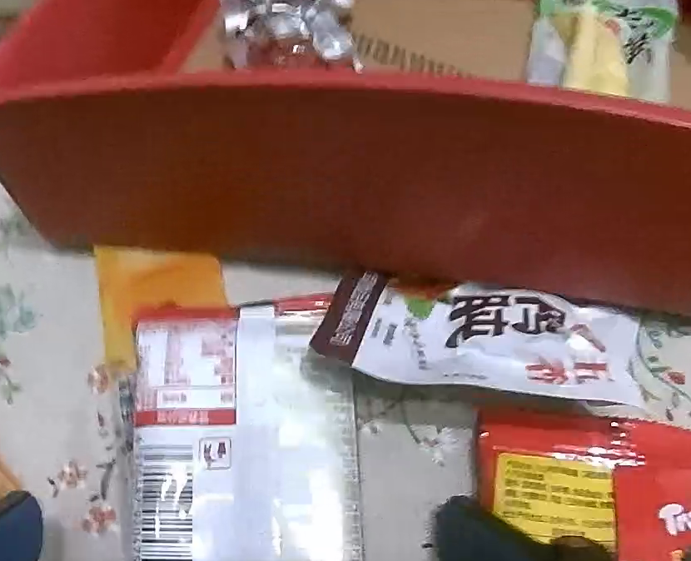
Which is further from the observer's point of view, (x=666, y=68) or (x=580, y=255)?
(x=666, y=68)

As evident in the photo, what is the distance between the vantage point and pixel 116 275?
19.5cm

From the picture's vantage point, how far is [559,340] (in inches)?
6.03

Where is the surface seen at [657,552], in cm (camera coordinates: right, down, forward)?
(8.0, 6.3, 13.0)

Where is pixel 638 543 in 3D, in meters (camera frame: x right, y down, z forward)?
(0.075, 0.061, 0.132)

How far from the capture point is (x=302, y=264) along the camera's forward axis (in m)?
0.194

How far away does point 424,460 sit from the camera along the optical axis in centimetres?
16.0

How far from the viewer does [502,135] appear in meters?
0.131

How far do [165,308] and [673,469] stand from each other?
15.0cm

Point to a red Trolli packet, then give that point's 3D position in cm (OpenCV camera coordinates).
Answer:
(613, 482), at (7.1, 4.9, 14.4)

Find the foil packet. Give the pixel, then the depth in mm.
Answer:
[288, 24], 228 mm

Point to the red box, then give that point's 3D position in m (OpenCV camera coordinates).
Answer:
(413,191), at (0.017, -0.022, 0.153)

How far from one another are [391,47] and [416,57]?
13mm

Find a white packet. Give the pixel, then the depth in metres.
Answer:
(479, 340), 0.159 metres

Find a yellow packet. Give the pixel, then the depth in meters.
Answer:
(159,290), 0.189 meters

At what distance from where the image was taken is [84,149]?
16.3 cm

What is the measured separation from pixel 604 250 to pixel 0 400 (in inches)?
7.47

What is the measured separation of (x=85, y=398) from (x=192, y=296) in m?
0.047

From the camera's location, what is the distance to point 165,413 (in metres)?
0.152

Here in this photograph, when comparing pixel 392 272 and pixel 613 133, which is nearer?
pixel 613 133

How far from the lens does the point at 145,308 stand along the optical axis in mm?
179

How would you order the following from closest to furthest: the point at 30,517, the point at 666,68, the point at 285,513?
the point at 30,517
the point at 285,513
the point at 666,68

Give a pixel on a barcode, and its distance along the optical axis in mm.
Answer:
[166, 506], 142 mm
